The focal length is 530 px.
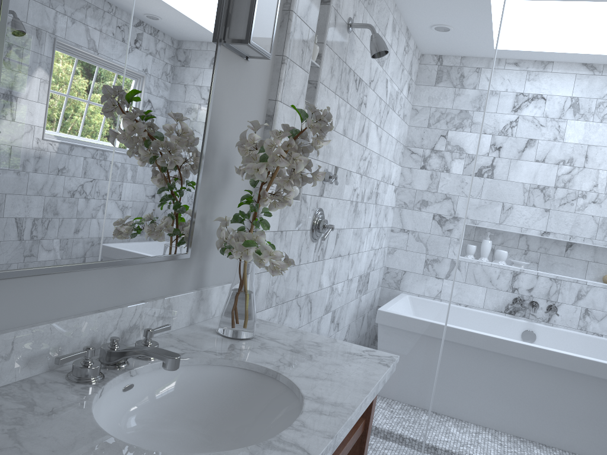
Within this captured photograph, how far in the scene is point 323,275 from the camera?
4.98 metres

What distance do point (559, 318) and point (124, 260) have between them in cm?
489

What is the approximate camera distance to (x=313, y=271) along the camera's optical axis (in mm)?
4896

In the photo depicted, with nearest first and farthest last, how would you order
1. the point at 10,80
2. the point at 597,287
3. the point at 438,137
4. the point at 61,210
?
the point at 10,80 < the point at 61,210 < the point at 597,287 < the point at 438,137

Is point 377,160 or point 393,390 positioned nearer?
point 393,390

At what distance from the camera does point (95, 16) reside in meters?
1.08

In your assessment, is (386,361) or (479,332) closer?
(386,361)

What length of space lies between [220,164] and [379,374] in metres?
0.81

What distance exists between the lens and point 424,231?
601 cm

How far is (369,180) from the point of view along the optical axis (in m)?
5.73

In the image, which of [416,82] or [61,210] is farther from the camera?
[416,82]

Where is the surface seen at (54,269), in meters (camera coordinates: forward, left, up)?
(1.10, 0.52, -0.09)

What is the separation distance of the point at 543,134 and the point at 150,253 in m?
5.61

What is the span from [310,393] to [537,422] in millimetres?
3705

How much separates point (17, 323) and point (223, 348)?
0.57m

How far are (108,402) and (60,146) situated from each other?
0.56m

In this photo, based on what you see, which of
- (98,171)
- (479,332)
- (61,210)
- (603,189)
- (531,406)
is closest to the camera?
(61,210)

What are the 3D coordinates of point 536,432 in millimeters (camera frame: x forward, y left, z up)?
(4219, -1867, -1644)

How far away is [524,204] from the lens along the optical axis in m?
5.69

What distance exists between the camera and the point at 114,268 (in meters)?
1.31

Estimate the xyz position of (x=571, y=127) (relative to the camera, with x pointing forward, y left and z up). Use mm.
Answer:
(5852, -2986, 1118)

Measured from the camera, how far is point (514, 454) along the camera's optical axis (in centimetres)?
401

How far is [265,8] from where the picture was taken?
63.4 inches
